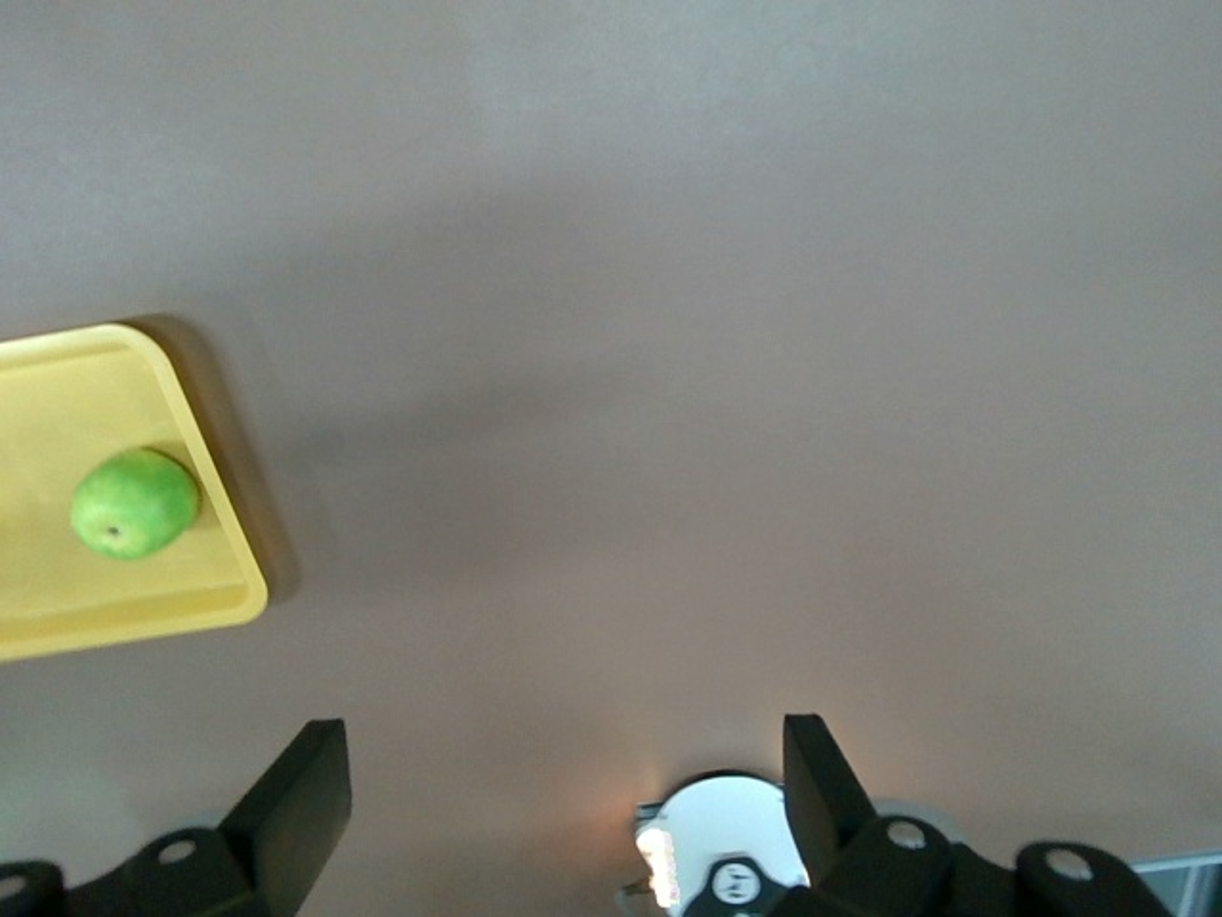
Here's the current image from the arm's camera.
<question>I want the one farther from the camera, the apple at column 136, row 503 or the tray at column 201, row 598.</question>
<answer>the tray</answer>
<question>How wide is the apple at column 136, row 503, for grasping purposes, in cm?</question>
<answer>8.8 cm</answer>
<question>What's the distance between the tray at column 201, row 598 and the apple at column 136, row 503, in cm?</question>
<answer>13.3 cm</answer>
